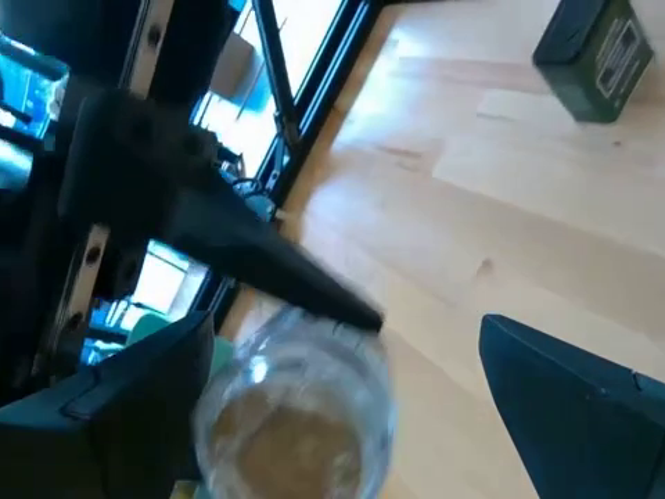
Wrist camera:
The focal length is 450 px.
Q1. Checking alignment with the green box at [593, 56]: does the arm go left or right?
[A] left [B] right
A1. [B]

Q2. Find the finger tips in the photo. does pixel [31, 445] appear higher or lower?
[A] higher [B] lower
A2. [B]

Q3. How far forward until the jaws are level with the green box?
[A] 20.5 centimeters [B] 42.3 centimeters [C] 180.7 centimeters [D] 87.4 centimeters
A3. [A]

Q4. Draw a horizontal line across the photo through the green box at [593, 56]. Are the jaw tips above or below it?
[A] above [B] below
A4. [B]

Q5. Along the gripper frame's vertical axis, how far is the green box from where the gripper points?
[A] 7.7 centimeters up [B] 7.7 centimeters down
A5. [A]

